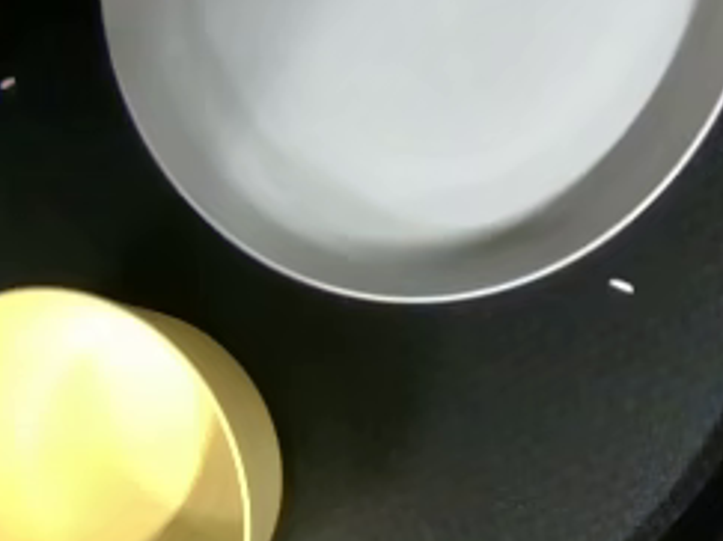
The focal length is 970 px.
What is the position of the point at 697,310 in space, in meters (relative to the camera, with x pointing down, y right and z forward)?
(0.011, 0.094, 0.261)

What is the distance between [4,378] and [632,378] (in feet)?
0.628

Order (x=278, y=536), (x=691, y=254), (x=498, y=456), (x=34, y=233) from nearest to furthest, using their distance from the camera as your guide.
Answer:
1. (x=691, y=254)
2. (x=498, y=456)
3. (x=278, y=536)
4. (x=34, y=233)

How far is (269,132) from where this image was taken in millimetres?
299

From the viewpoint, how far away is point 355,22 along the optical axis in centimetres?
28.8

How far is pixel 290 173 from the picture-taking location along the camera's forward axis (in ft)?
0.972

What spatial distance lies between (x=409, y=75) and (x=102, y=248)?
0.387 ft

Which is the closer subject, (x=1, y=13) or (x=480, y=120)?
(x=480, y=120)

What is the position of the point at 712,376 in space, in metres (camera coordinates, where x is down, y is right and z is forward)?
(0.030, 0.099, 0.261)

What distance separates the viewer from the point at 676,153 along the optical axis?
25.2 centimetres

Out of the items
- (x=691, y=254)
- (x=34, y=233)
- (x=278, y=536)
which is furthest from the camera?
(x=34, y=233)

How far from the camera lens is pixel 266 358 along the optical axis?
1.014ft

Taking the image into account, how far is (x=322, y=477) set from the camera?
0.305 m

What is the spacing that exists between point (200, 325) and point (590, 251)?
0.128 metres

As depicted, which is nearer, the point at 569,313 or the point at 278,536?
the point at 569,313

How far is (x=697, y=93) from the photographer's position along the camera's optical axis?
9.86 inches

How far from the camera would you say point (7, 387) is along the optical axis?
1.030 feet

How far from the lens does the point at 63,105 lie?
0.329 meters

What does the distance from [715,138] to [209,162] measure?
146 mm

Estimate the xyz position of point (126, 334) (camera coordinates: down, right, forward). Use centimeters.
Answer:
(2.0, -7.2, 31.3)

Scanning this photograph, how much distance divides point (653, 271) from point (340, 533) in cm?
12.7

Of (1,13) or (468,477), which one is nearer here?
(468,477)

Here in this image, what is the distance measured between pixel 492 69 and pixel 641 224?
6.1 cm
